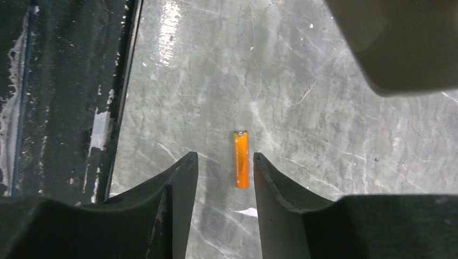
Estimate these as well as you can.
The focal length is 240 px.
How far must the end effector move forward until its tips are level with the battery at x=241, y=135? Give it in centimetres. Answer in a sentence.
The remaining forward travel before the fingers are even with the battery at x=241, y=135 is 2.4 centimetres.
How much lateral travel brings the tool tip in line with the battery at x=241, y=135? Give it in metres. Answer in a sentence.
To be in line with the battery at x=241, y=135, the fingertips should slide 0.011 metres right.
